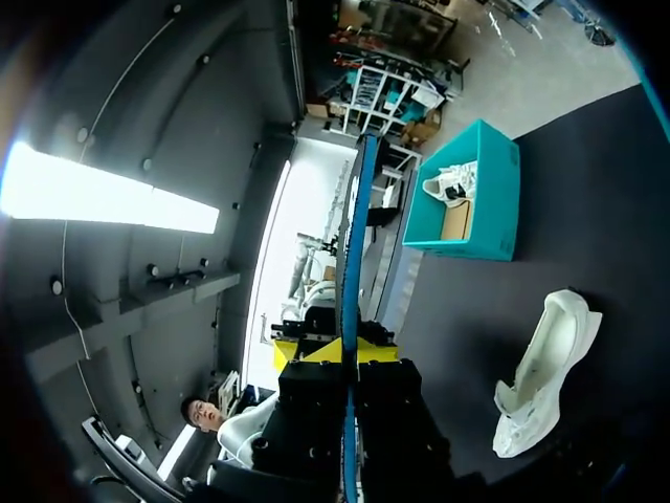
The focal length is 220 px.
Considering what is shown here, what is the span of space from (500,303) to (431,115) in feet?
11.37

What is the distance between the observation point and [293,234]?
463.5cm

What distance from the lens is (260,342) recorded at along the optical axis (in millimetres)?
2057

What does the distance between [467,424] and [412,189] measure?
1.25 metres

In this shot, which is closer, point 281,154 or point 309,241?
point 309,241

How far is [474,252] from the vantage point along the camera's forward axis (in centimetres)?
43.2

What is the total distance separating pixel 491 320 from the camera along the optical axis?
0.41 meters

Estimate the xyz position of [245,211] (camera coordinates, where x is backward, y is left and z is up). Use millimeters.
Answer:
(-4484, 2394, 1055)

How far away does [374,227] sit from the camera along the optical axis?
1941mm

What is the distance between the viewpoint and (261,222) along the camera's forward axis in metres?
4.55

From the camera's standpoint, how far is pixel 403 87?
100.14 inches

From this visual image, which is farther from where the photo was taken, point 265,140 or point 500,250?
point 265,140

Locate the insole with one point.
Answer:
(354, 241)

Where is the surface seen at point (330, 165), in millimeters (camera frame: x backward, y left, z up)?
(-4560, 472, 2056)

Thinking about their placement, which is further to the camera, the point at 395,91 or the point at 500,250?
the point at 395,91

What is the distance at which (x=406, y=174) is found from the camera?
136.9 cm

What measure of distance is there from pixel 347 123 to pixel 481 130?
4566 millimetres

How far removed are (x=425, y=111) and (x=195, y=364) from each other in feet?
21.78
